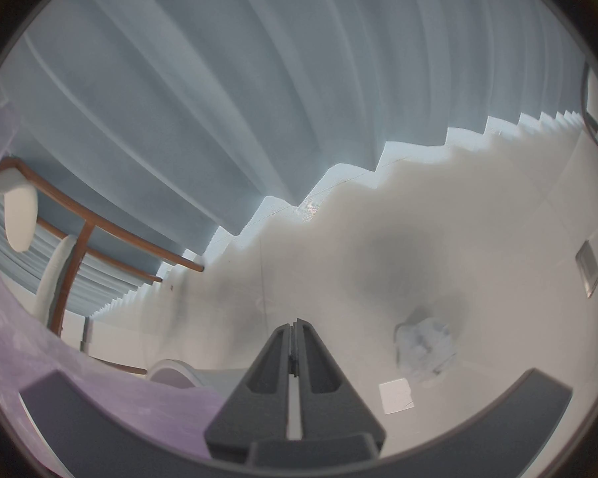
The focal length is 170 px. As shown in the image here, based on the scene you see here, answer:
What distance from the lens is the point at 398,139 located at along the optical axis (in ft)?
1.235

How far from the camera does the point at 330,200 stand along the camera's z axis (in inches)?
16.79

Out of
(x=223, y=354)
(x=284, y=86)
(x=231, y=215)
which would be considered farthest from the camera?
(x=231, y=215)

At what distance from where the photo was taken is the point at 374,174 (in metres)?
0.415

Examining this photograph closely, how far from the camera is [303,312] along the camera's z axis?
33.4 cm

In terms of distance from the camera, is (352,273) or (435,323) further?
(352,273)

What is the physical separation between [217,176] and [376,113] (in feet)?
1.326

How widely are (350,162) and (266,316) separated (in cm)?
43.2

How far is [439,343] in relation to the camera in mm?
166

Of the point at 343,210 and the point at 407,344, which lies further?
the point at 343,210

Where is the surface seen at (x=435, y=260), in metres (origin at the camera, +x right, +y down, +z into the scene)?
(0.260, 0.040, 0.275)

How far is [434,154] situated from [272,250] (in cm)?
50.9

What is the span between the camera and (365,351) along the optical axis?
0.863 ft

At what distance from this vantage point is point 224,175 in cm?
39.2

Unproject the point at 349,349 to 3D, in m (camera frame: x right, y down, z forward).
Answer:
(0.094, 0.202, 0.276)

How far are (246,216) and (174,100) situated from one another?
34.5cm

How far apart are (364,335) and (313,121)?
44.9 centimetres

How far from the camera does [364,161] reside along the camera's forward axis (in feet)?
1.365

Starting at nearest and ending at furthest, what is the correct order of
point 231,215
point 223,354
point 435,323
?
point 435,323
point 223,354
point 231,215

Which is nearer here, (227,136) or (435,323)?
(435,323)

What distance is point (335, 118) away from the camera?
328 mm

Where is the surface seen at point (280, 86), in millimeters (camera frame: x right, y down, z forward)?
(-34, -290, 260)

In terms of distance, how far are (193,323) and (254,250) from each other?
276mm
